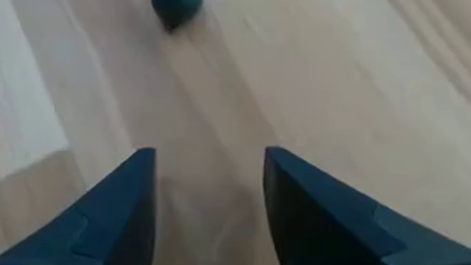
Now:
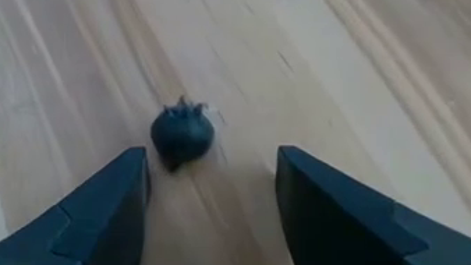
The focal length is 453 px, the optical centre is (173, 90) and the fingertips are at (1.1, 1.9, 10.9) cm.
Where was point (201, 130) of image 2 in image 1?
out of view
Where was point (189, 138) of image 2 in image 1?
[180, 1]
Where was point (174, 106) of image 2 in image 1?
out of view
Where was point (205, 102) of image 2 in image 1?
out of view
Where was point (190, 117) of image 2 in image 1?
out of view
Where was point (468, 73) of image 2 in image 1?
out of view
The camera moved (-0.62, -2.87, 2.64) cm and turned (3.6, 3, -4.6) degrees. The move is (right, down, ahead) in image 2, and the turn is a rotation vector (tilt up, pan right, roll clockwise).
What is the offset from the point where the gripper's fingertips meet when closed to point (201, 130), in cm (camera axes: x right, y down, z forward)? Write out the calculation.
Match in image 1: out of view, so can't triangulate
Depth ≈ 10.6 cm
Right of the camera = (x - centre x) × depth / focal length = (201 - 173) × 10.6 / 453 = 0.7 cm
Down from the camera = (y - centre y) × depth / focal length = (130 - 90) × 10.6 / 453 = 0.9 cm
From the fingertips = (right, down, depth) - fingertips = (0.7, 0.9, 10.6) - (1.1, 1.9, 10.9) = (-0.4, -1.0, -0.3) cm
Is that point where the fingertips would close? yes
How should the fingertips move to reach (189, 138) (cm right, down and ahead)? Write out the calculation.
Match in image 1: (180, 1)
Lens distortion: small
Without the rotation = (180, 1) rotated by (-3.6, -3, 4.6) degrees = (162, 30)
Shift in y = 30 - 138 = -108 px
Pixels from centre = 30 - 90 = -60 px
Depth = (focal length × move down - pixels from centre × move ahead) / shift = (453 × (-2.87) - (-60) × 2.64) / (-108) = (-1300.11 - (-158.4)) / (-108) = -1141.71 / (-108) = 10.6 cm
Right of the camera = (x - centre x) × depth / focal length = (189 - 173) × 10.6 / 453 = 0.4 cm
Down from the camera = (y - centre y) × depth / focal length = (138 - 90) × 10.6 / 453 = 1.1 cm
From the fingertips = (right, down, depth) - fingertips = (0.4, 1.1, 10.6) - (1.1, 1.9, 10.9) = (-0.7, -0.8, -0.3) cm
Is that point where the fingertips would close? yes
